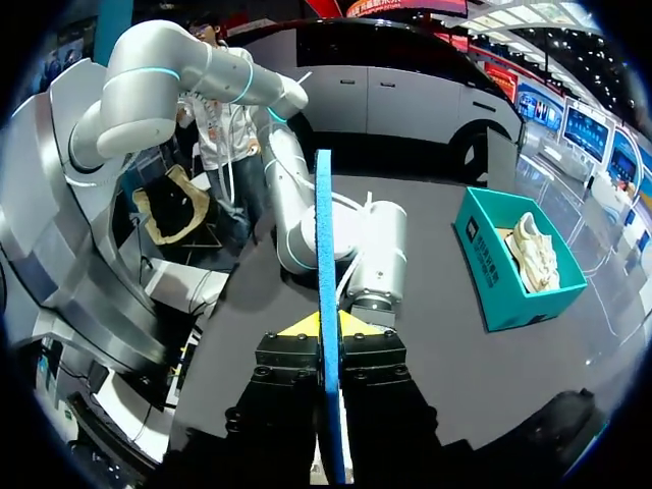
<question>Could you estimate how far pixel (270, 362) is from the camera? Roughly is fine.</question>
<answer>3 in from the camera.</answer>
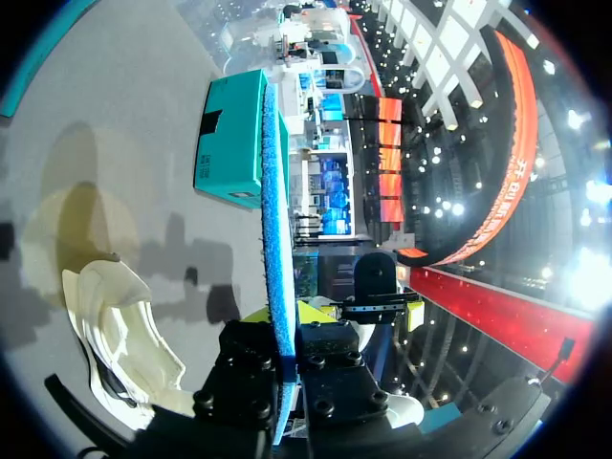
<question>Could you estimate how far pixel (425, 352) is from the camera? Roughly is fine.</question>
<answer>194 in from the camera.</answer>
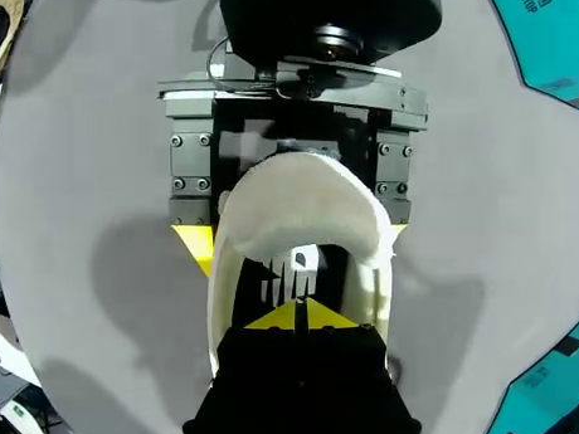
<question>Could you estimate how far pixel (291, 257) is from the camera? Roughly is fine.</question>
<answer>5 in from the camera.</answer>
